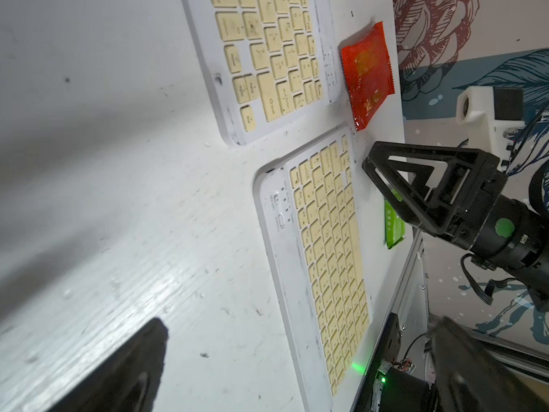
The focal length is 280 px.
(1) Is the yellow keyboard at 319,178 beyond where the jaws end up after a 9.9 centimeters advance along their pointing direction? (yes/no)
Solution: Yes
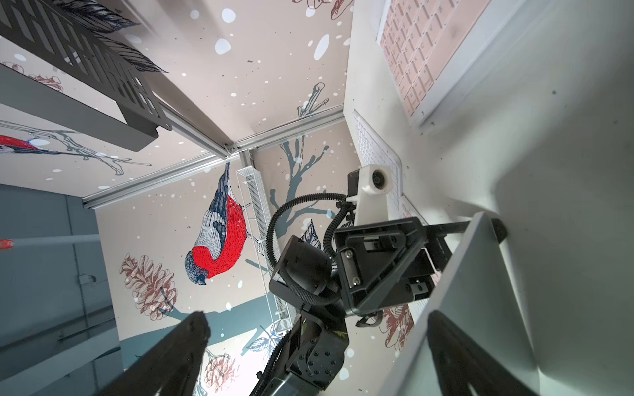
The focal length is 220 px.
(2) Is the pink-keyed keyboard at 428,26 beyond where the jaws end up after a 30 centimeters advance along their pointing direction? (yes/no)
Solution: No
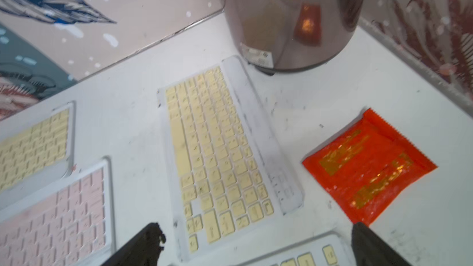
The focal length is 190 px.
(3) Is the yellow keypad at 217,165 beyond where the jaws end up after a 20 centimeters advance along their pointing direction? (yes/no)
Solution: No
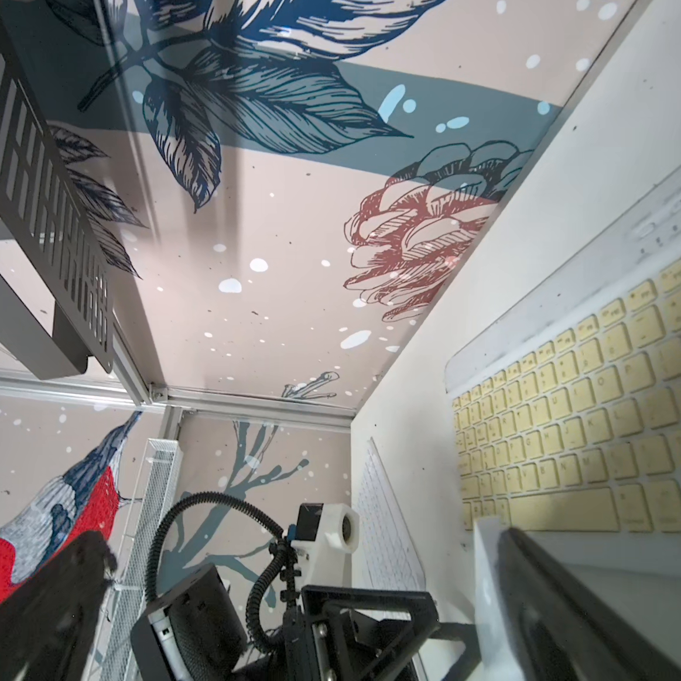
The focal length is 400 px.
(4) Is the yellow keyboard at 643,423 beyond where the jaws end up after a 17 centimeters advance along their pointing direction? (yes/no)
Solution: No
